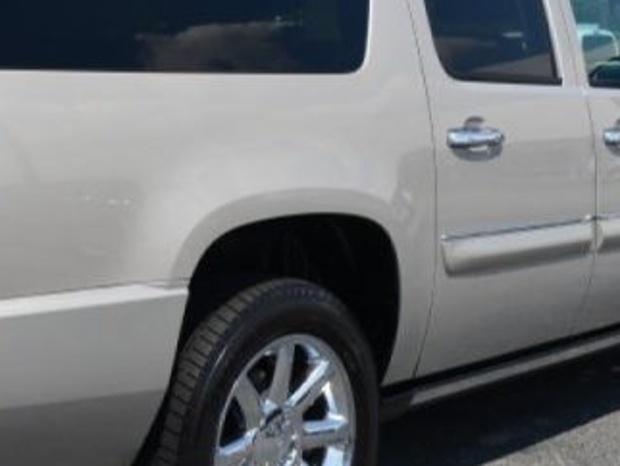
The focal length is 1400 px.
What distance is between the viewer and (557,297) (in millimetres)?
4682

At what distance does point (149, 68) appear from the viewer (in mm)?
3210

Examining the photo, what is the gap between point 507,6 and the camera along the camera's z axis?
4588 mm

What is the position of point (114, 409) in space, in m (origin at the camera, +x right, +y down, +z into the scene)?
(-0.44, 0.39, 3.13)

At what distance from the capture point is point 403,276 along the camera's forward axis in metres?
3.95

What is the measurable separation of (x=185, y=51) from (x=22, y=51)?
50cm

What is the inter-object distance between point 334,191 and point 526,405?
2367 millimetres

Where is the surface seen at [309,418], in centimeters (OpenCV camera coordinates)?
(-1, 49, 376)

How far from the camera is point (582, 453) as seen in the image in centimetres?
509

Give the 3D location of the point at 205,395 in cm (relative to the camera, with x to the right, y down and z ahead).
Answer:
(-25, 38, 330)

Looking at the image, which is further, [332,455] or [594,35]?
[594,35]

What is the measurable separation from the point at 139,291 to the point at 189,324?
32cm

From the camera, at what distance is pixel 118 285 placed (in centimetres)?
311

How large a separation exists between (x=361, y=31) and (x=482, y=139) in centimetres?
56

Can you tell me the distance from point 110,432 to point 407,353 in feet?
3.94

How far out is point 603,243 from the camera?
4.87 meters

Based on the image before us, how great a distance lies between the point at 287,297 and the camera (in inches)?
139

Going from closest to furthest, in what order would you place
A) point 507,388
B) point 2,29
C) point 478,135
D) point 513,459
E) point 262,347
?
point 2,29 → point 262,347 → point 478,135 → point 513,459 → point 507,388

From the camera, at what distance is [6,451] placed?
3004mm

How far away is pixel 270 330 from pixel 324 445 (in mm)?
453

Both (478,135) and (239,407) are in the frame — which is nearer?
(239,407)

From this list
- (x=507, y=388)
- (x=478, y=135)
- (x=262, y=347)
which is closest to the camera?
(x=262, y=347)

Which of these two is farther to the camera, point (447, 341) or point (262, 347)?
point (447, 341)
